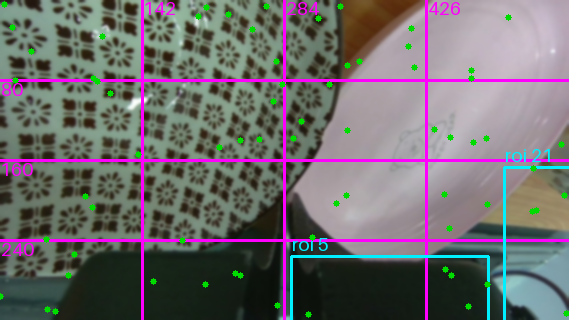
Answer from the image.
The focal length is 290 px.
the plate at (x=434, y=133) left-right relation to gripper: right
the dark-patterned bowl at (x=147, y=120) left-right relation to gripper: left
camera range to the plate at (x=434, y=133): 18.9 cm
